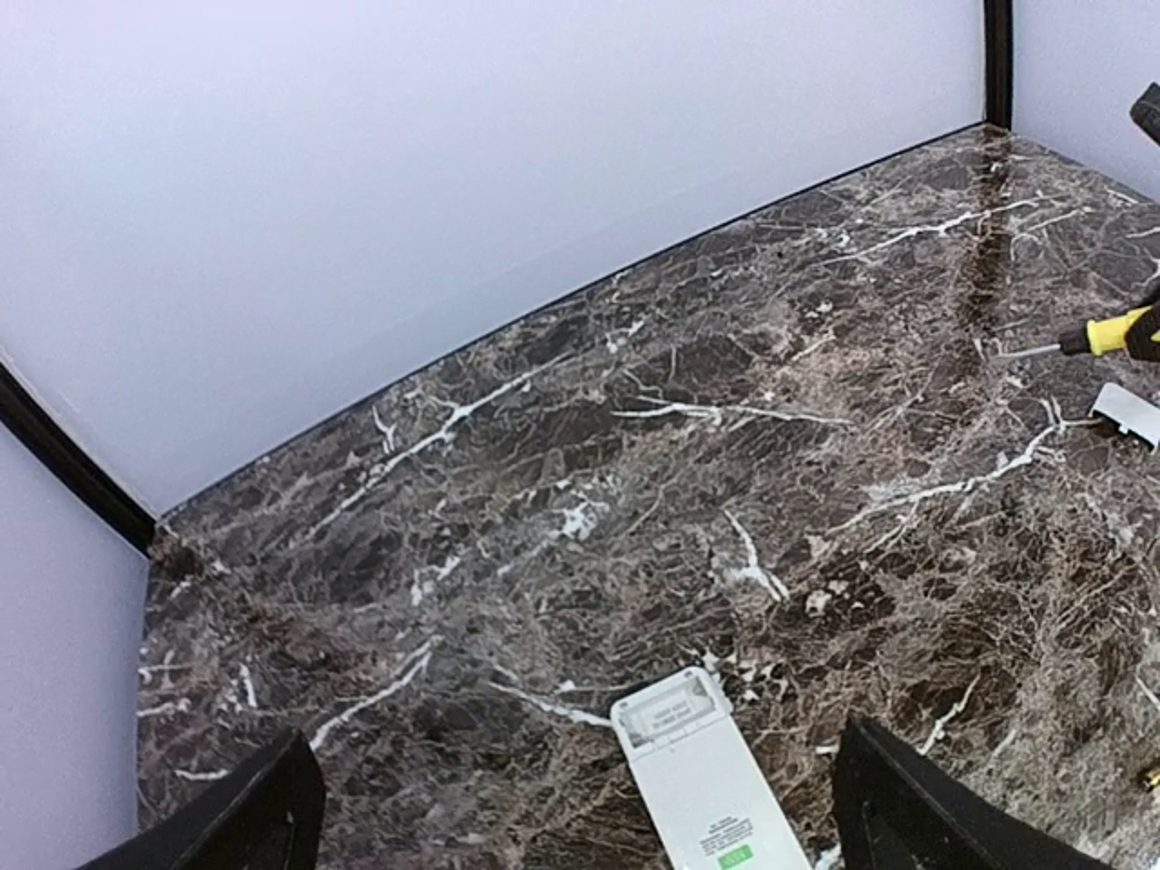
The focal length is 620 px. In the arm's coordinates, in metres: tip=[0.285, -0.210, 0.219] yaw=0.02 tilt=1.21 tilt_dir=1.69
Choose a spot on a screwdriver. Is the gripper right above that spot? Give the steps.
Screwdriver: pixel (1101, 336)
Spot straight below the gripper: (699, 863)
Offset right in the picture ~ 0.261 m
Offset up in the picture ~ 0.181 m
Picture right, in the arm's axes = (cos(yaw), sin(yaw)) = (cos(0.02), sin(0.02)) = (1.000, 0.020)
Picture up, in the arm's axes = (-sin(yaw), cos(yaw)) = (-0.020, 1.000)
Move = offset right * picture right + offset up * picture up = 0.261 * (1.000, 0.020) + 0.181 * (-0.020, 1.000) = (0.257, 0.186) m
Goal = tip + move = (0.285, -0.210) + (0.257, 0.186) = (0.542, -0.024) m
Distance to move = sqrt(0.257**2 + 0.186**2) = 0.317 m
Lined up (within 0.02 m)? 0.317 >= 0.02, so no
